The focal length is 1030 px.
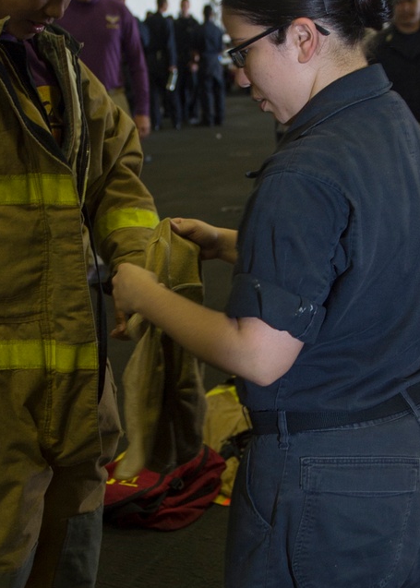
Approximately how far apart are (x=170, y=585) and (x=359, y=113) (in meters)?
1.85

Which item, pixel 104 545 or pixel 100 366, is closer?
pixel 100 366

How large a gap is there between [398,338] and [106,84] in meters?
5.56

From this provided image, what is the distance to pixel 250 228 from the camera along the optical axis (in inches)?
56.6

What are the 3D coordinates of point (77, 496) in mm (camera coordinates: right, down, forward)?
(-275, 418, 2101)

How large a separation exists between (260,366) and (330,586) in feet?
1.24

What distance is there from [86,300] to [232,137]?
45.6ft

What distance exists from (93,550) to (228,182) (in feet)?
28.9

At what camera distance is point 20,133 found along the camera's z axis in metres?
1.83

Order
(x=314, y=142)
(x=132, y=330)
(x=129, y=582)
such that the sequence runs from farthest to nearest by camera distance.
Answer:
(x=129, y=582)
(x=132, y=330)
(x=314, y=142)

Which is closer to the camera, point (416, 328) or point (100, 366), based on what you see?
point (416, 328)

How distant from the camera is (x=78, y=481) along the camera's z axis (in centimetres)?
209

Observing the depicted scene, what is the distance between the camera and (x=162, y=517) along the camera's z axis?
3.32 m

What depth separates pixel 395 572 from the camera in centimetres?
156

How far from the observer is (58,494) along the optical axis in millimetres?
2089

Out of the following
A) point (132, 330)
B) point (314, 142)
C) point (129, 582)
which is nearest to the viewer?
point (314, 142)

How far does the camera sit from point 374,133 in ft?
4.86

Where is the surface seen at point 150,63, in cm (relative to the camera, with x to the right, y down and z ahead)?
(-94, -355, 1643)

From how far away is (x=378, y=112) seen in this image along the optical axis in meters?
1.52

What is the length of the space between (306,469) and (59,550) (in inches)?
32.8

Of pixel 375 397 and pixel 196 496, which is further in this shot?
pixel 196 496

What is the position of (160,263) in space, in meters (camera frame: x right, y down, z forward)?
(-0.09, -0.05, 1.77)

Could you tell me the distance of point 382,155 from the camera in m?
1.47
